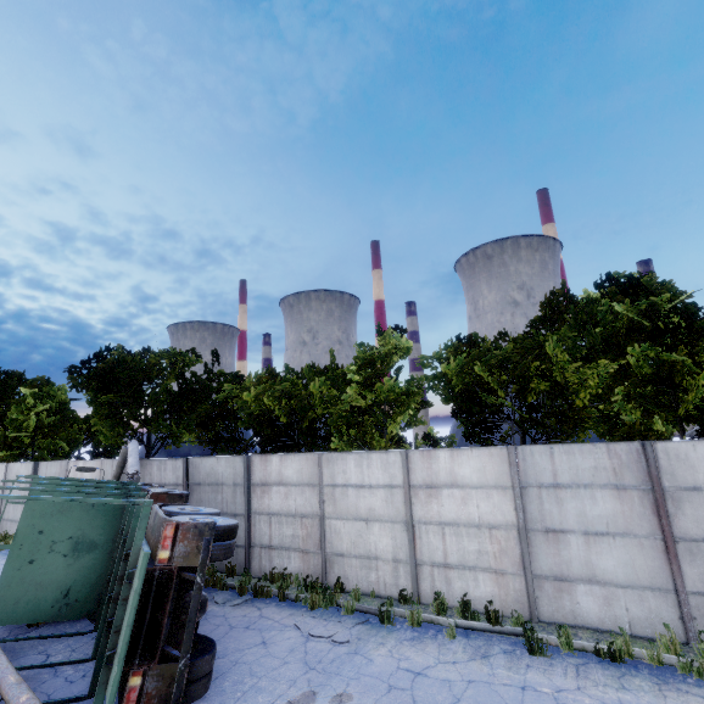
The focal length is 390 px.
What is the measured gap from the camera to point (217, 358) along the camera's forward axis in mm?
22563

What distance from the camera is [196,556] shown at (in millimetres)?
6975

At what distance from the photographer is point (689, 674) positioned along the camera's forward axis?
21.7 feet

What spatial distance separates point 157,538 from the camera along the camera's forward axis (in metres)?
7.19

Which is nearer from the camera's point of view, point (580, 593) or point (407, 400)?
point (580, 593)

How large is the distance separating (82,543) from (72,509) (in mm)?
917

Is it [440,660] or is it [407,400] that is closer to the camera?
[440,660]

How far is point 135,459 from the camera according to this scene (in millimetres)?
15120

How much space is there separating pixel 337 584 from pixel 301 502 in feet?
7.99

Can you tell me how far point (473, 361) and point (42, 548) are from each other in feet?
43.1

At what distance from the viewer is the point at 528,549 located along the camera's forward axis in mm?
8899

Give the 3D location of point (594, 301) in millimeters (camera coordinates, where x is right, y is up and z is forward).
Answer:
(9339, 1914, 14745)

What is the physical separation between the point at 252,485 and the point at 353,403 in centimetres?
430

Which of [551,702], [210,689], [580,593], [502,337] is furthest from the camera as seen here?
[502,337]

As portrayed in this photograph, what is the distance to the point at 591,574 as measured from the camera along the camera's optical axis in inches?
329

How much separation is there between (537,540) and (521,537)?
360 millimetres

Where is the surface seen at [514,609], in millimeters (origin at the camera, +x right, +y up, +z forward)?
(3529, -5594, 8530)

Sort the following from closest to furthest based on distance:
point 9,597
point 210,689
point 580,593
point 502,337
point 210,689
point 580,593
point 9,597
point 502,337

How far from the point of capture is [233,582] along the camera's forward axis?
1186cm

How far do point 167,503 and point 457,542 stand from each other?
705 cm

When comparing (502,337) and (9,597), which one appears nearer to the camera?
(9,597)

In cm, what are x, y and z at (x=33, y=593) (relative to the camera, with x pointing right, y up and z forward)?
(-774, -589, 980)

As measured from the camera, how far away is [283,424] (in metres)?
16.2
